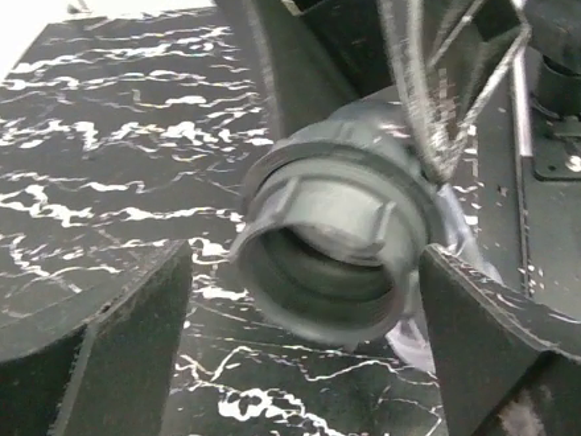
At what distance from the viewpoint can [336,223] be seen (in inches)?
5.35

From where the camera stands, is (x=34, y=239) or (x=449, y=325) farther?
(x=34, y=239)

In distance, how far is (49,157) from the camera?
0.665 metres

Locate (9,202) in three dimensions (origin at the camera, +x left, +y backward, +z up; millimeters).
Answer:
(341, -635, 19)

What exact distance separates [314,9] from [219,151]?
1.288 feet

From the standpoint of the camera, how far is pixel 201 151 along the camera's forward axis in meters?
0.605

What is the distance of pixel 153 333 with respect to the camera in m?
0.119

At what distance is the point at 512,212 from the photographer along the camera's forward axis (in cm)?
46.9

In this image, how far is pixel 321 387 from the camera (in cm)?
42.0

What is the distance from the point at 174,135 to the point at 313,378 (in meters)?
0.349

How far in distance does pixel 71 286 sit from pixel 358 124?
1.521 ft

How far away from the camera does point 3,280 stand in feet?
1.854

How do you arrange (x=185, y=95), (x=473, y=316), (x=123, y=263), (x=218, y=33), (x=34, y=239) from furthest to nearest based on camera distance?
(x=218, y=33), (x=185, y=95), (x=34, y=239), (x=123, y=263), (x=473, y=316)

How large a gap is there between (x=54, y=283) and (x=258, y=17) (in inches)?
17.33

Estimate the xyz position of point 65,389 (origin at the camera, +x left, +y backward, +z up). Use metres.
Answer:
(0.033, -0.077, -0.025)

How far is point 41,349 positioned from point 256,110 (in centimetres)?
56.8

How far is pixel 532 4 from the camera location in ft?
1.384

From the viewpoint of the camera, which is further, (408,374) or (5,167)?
(5,167)

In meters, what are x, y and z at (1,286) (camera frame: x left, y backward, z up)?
(0.308, -0.562, -0.072)

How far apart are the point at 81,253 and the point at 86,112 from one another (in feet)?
0.769

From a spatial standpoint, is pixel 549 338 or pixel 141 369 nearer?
pixel 549 338

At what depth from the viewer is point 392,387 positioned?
406 millimetres

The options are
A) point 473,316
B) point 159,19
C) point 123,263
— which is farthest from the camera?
point 159,19
